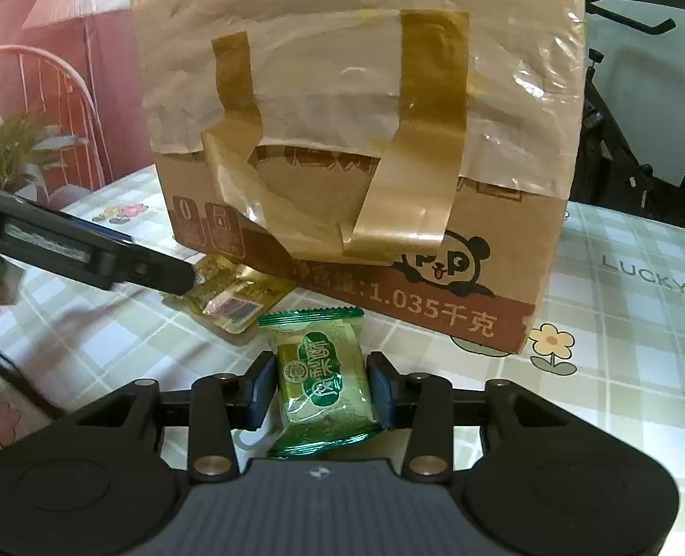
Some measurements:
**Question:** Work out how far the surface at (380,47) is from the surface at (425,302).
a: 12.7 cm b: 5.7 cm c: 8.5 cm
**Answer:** a

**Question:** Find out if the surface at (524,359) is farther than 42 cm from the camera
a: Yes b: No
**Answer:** b

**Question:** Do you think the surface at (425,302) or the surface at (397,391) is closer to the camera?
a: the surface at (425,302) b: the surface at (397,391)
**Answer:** b

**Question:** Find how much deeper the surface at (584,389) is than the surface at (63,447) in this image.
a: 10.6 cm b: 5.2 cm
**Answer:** a

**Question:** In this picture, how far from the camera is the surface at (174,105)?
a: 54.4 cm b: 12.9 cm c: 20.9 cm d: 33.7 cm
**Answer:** c

